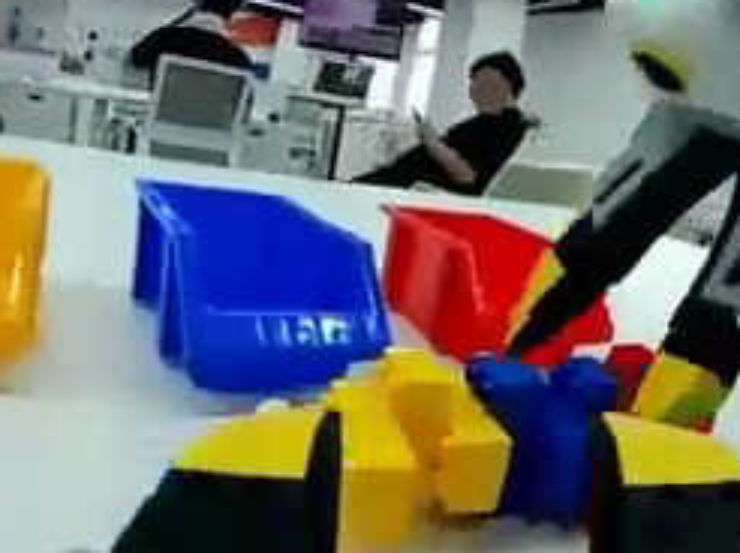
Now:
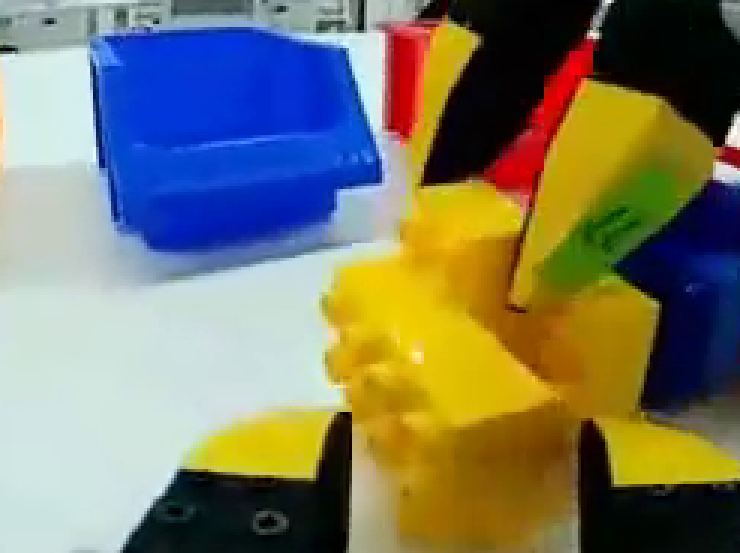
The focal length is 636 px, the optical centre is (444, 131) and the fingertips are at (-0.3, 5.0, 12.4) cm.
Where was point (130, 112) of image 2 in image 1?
[194, 271]
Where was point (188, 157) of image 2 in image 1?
[238, 320]
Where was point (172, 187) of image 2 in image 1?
[222, 342]
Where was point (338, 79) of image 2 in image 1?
[362, 268]
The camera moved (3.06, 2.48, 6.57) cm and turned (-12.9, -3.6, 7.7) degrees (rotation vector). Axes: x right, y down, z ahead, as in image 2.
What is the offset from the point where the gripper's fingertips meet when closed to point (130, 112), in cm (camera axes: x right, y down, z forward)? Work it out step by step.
In image 1: (194, 271)
Lens distortion: too large to triangulate
Estimated depth ≈ 22.9 cm
Right of the camera ≈ -12.4 cm
Down from the camera ≈ -0.7 cm
From the fingertips = (right, down, depth) − fingertips = (-12.4, -0.7, 22.9) − (-0.3, 5.0, 12.4) = (-12.1, -5.7, 10.5) cm
Would closing now pinch that exact spot? no
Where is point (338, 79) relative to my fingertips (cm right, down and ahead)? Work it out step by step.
In image 1: (362, 268)
Lens distortion: small
Corrected for the turn = (362, 268) rotated by (12.9, 3.6, -7.7) degrees = (413, 130)
Disparity in x = 413 − 338 = 75 px
Pixels from centre = 413 − 444 = -31 px
Depth = (focal length × move right − pixels from centre × move ahead) ÷ disparity = (636 × 3.06 − (-31) × 6.57) ÷ 75 = (1946.16 − (-203.67)) ÷ 75 = 2149.83 ÷ 75 = 28.7 cm
Right of the camera = (x − centre x) × depth ÷ focal length = (338 − 444) × 28.7 ÷ 636 = -4.8 cm
Down from the camera = (y − centre y) × depth ÷ focal length = (79 − 131) × 28.7 ÷ 636 = -2.3 cm
From the fingertips = (right, down, depth) − fingertips = (-4.8, -2.3, 28.7) − (-0.3, 5.0, 12.4) = (-4.5, -7.3, 16.3) cm
Would closing now pinch that exact spot? no
